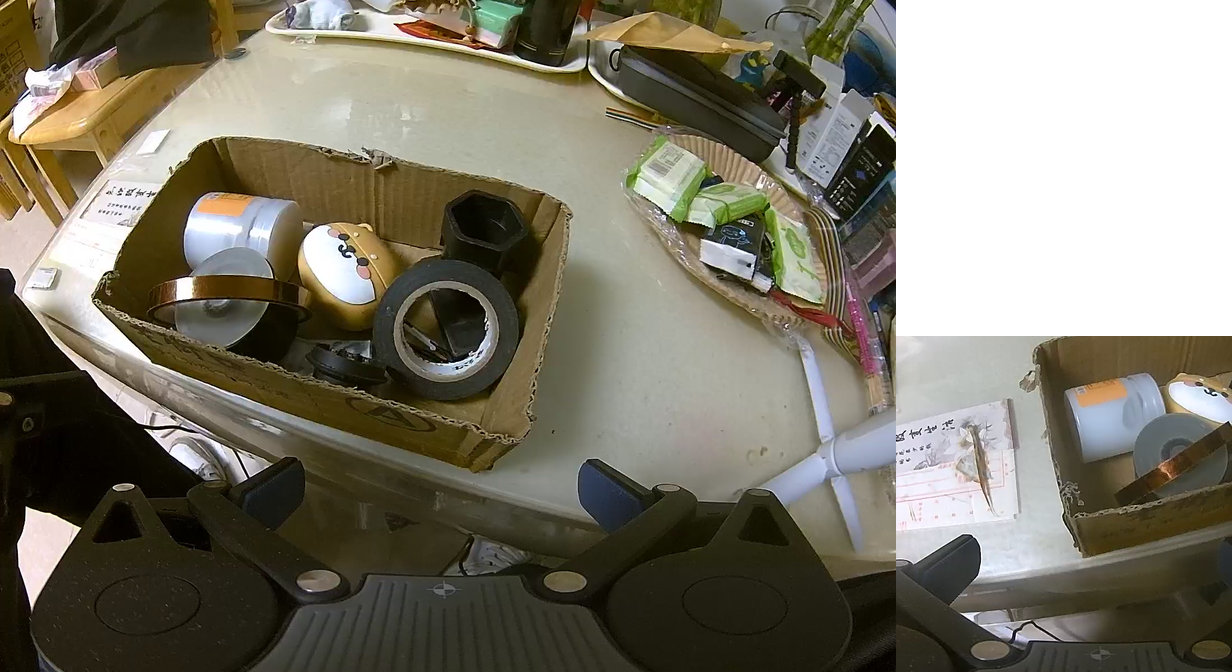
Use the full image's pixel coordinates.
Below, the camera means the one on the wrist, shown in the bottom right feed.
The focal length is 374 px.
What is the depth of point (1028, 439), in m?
0.301
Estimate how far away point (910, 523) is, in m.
0.263
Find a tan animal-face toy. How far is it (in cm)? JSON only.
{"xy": [1206, 398], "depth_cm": 26.2}
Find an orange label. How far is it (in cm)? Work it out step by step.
Location: (1101, 393)
Edges: (1076, 398), (1125, 387)
Apparent span = sqrt((1125 - 1076)**2 + (398 - 387)**2) = 50 px
Real span ~ 3.4 cm
Depth = focal length * real span / apparent span = 374 * 3.4 / 50 = 25.4 cm
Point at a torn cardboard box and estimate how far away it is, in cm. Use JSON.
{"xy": [1213, 516], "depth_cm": 23.9}
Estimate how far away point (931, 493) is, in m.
0.276
